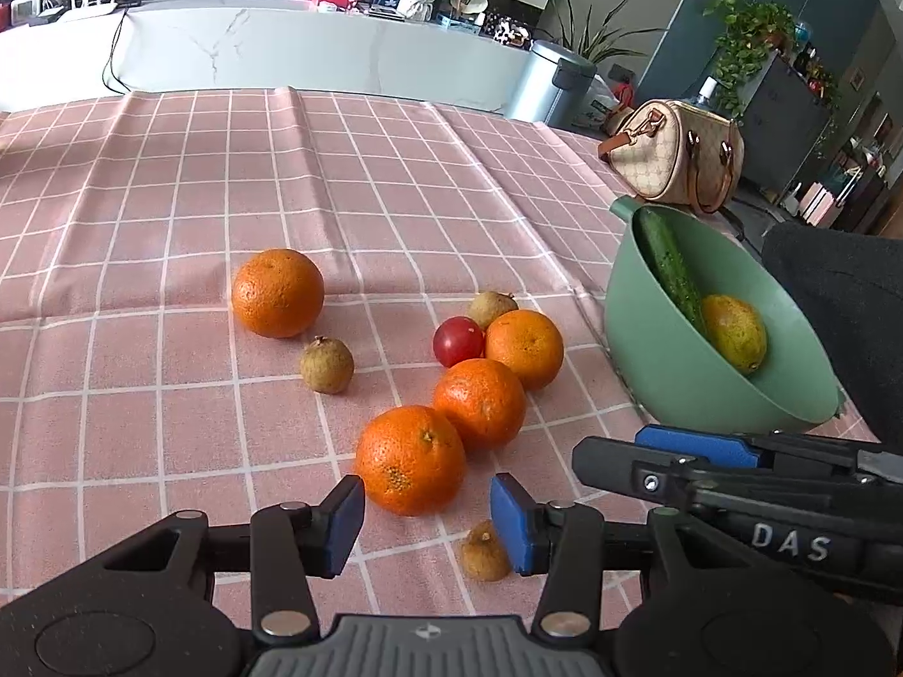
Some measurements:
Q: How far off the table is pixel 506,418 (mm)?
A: 32 mm
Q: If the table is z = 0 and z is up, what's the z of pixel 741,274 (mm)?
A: 63 mm
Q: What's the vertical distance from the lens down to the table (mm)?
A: 187 mm
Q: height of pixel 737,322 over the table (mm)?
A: 53 mm
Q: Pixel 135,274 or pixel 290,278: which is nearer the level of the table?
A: pixel 135,274
